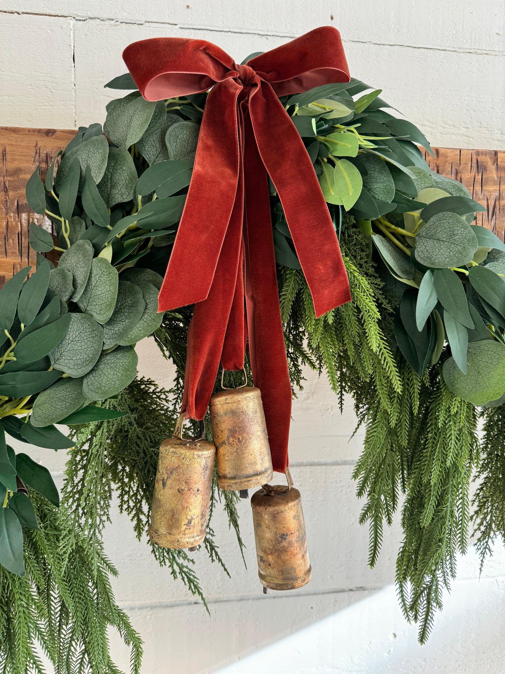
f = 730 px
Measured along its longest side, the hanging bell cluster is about 8.9 in.
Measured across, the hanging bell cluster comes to 6.2 in.
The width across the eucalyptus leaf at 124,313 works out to 2.1 in.
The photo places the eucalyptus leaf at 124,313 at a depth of 31.1 in.
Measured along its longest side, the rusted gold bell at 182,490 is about 5.7 in.
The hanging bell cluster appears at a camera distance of 31.5 in.
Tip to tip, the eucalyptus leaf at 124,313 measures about 3.0 in.
